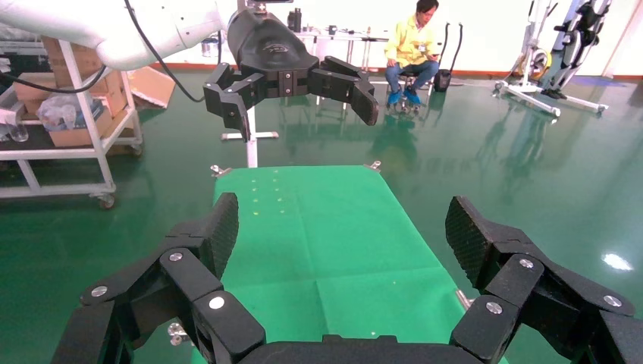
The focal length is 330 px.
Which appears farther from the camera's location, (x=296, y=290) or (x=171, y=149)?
(x=171, y=149)

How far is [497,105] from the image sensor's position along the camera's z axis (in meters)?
4.55

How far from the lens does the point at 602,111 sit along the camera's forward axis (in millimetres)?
4349

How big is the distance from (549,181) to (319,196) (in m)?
2.72

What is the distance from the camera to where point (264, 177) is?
4.248ft

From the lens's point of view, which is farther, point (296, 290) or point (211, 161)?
point (211, 161)

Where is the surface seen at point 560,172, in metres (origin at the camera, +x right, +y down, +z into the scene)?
(2.241, -0.123, 3.099)

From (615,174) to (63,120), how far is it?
14.592 ft

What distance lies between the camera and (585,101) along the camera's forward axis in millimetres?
4597

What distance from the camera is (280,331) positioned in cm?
73.2

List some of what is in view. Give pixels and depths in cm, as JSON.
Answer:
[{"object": "green cloth", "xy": [318, 227], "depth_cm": 104.7}, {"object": "seated person", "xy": [412, 45], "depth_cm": 393.0}]

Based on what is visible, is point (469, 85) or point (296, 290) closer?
point (296, 290)

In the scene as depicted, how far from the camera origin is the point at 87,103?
2.00m

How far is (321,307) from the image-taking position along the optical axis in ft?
2.60

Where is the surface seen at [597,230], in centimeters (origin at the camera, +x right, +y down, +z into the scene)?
(203.1, 33.1, 242.5)

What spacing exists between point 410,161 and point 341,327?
108.39 inches

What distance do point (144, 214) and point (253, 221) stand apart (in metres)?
1.64

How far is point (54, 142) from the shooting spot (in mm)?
2067
